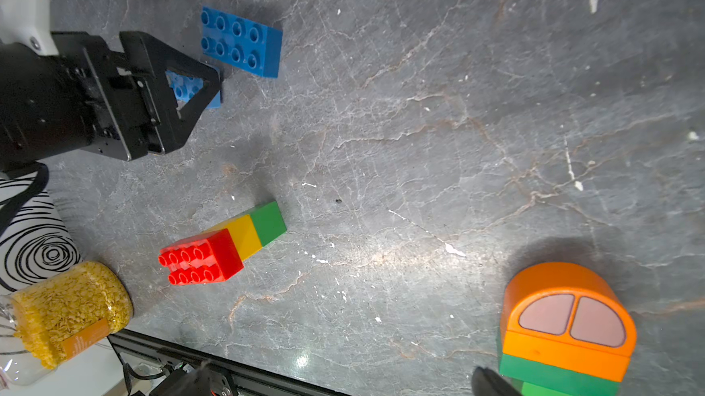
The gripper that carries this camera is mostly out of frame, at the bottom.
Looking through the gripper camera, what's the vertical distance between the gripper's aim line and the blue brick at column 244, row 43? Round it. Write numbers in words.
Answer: Eleven centimetres up.
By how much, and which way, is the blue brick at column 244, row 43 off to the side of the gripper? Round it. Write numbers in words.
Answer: Eight centimetres to the left.
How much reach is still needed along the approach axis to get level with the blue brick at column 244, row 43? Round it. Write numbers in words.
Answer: Eighteen centimetres.
